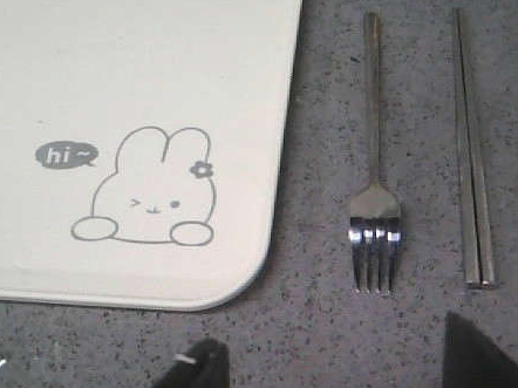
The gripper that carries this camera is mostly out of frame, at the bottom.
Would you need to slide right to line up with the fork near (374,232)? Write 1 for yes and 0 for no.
1
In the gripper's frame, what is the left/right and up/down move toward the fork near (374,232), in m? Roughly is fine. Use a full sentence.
Aligning the claw with the fork near (374,232) in the end effector's frame takes 0.02m right and 0.03m down.
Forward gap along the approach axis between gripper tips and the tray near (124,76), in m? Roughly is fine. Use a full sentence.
In the gripper's forward direction, the gap from the tips to the tray near (124,76) measures 0.24m.
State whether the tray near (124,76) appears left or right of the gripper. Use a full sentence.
Relative to the gripper, the tray near (124,76) is on the left.
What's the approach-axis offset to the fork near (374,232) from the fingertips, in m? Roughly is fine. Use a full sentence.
The approach depth from the fingertips to the fork near (374,232) is about 0.16m.
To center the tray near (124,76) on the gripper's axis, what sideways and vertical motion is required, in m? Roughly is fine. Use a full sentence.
The alignment correction needed for the tray near (124,76) in gripper coordinates is 0.12m left and 0.03m up.
